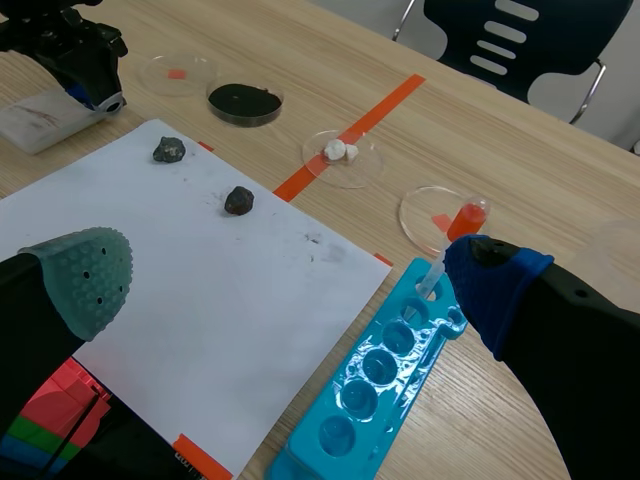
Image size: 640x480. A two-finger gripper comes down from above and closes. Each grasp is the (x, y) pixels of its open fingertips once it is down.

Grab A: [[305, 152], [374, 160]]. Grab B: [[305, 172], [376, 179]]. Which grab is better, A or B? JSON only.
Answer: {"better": "A", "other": "misses"}

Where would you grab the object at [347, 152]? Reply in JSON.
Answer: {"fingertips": [[336, 136], [341, 176]]}

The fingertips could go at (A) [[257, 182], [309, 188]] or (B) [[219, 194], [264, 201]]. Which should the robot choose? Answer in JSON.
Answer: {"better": "B", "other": "misses"}

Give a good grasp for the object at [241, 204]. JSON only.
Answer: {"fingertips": [[214, 204], [266, 204]]}

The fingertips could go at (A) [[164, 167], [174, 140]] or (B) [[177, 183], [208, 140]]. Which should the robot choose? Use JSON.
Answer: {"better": "A", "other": "misses"}

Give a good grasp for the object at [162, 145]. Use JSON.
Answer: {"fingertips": [[155, 177], [187, 134]]}

